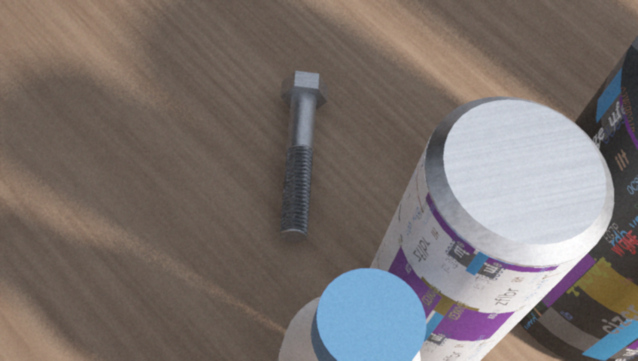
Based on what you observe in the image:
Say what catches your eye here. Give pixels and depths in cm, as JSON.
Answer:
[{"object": "bolt", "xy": [299, 150], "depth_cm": 35.4}]

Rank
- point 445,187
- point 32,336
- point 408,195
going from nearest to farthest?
1. point 445,187
2. point 408,195
3. point 32,336

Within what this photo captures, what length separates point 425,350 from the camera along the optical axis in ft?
0.904

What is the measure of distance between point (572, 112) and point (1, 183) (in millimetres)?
267

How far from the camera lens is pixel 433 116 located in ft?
1.282

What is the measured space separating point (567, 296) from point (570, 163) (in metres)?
0.094

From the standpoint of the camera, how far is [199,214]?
34.9 cm

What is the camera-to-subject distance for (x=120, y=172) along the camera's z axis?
1.163 feet

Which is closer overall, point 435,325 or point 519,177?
point 519,177

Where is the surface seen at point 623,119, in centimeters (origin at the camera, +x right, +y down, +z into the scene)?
(9.0, -1.8, 24.4)

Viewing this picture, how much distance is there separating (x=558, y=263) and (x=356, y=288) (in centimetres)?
5.4

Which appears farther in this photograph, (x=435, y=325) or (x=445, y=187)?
(x=435, y=325)

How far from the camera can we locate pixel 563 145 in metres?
0.226

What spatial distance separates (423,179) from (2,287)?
18.8 cm

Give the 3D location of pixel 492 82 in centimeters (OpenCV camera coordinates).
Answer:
(8.6, -4.9, 40.6)

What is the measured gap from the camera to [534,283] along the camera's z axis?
0.730ft

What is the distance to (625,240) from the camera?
25.9 centimetres

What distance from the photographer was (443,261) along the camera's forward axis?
226mm
